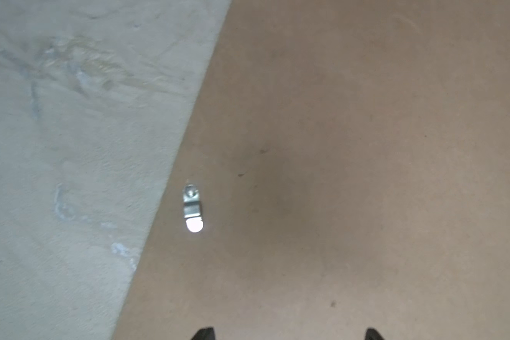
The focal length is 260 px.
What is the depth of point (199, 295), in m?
0.141
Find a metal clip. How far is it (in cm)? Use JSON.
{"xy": [192, 205], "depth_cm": 13.9}
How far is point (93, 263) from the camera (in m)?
0.136
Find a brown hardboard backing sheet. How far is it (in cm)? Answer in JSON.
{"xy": [425, 147], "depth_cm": 14.9}
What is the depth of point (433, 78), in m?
0.147
